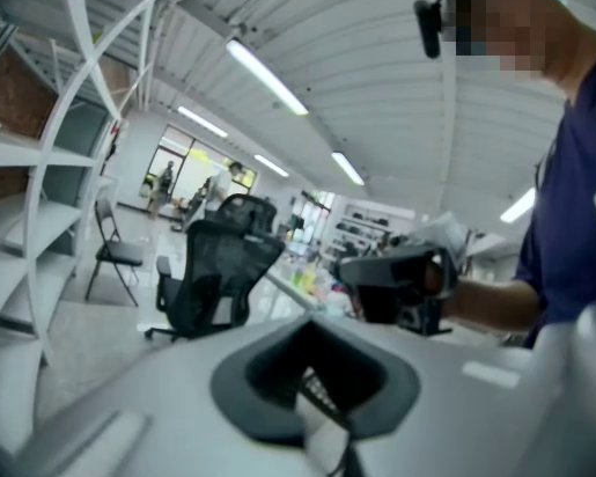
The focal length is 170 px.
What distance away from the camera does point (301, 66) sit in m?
1.531

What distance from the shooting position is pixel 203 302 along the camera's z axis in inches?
32.62

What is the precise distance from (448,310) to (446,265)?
8.4 centimetres

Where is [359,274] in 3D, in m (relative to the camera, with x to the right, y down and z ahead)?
(0.061, 0.037, 0.166)

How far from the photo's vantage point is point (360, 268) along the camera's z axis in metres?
0.165

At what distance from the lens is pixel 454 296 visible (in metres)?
0.173

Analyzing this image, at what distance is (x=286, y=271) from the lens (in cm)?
110.8

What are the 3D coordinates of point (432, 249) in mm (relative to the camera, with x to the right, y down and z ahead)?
(142, 13, 157)

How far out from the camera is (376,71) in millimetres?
1268

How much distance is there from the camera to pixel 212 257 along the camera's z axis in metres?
0.756

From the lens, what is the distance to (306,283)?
1.004 meters

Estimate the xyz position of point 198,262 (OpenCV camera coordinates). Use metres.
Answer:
(-0.445, 0.109, 0.728)

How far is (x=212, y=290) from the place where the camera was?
0.839m

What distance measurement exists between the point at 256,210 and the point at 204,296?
1.717 ft
